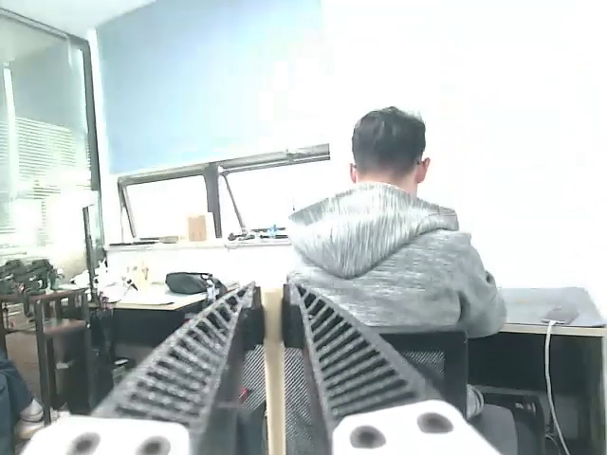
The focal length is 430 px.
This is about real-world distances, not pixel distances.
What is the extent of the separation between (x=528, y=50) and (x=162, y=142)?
2.048 m

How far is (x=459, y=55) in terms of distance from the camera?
1917 mm

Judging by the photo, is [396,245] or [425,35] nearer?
[396,245]

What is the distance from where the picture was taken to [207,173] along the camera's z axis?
8.518ft

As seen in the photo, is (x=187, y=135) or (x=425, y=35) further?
(x=187, y=135)

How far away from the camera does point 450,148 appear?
6.298ft

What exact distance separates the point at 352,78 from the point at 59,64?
2.042 m

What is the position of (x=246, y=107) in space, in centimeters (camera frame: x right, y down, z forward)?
(-29.9, -66.4, 248.1)

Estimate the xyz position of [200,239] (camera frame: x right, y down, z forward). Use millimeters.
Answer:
(-586, 99, 2590)

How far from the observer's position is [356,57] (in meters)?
2.147

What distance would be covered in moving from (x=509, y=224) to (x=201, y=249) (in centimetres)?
166.6

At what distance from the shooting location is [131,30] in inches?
111.88

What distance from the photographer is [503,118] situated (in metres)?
1.830

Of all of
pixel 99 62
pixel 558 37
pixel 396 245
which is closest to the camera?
pixel 396 245

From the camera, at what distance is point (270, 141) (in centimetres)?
241.5

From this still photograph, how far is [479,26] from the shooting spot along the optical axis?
1873mm

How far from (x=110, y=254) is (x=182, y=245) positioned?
54.4 centimetres

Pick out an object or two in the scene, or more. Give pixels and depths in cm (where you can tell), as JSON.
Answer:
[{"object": "plain white wall", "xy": [512, 105], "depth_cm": 181.1}, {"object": "black bag", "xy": [194, 282]}, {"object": "white cable", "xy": [547, 370]}, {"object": "pale blue wall", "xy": [208, 77], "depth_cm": 259.1}, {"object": "small brown cardboard box", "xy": [198, 227], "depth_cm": 259.2}]
